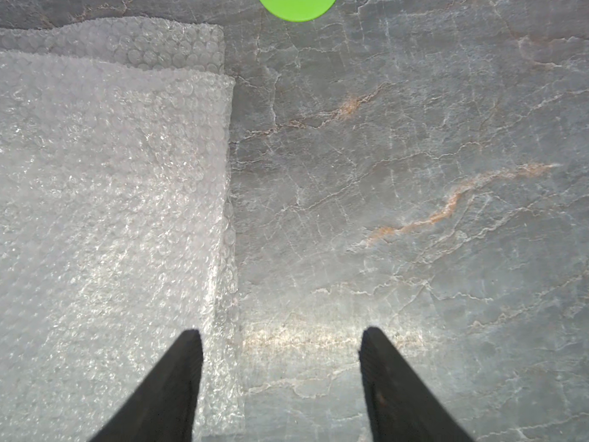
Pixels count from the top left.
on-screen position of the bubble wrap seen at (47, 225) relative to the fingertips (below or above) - above
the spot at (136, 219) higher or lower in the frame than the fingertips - higher
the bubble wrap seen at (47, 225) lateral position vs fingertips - left by 7 inches
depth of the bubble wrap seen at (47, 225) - 8 inches
